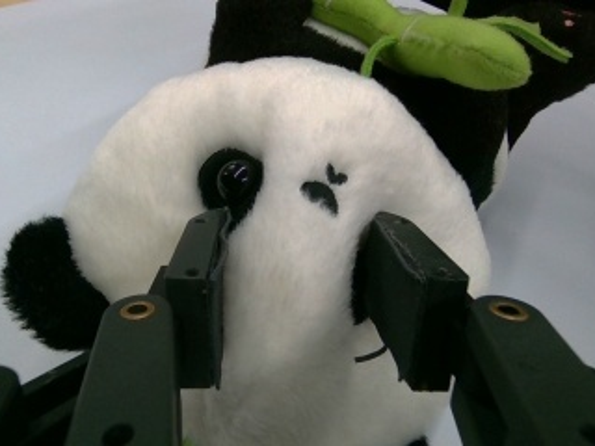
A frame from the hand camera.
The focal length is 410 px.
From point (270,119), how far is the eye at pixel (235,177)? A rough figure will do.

~0.02 m

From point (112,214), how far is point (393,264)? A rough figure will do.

~0.07 m

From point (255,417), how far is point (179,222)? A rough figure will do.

~0.05 m

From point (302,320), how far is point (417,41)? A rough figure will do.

~0.10 m

